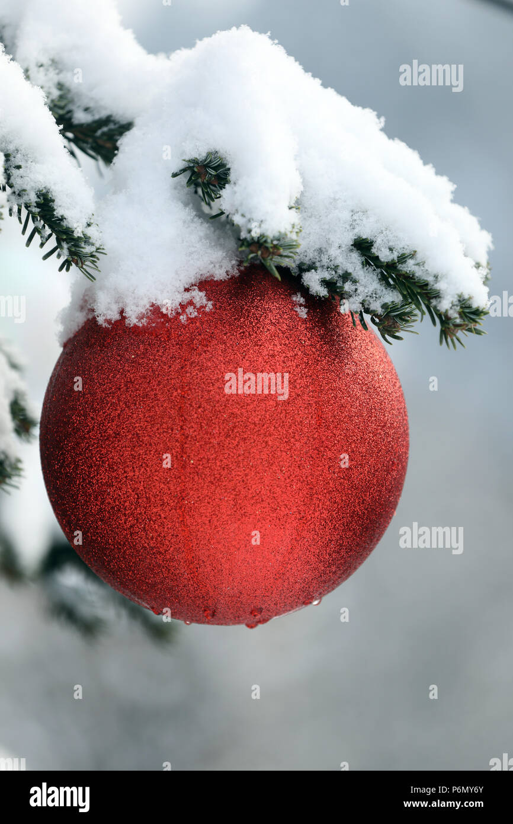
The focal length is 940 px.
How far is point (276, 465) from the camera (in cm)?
20.2
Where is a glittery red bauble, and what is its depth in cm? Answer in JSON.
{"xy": [226, 453], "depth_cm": 20.1}
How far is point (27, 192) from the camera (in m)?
0.203
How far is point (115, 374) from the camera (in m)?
0.206
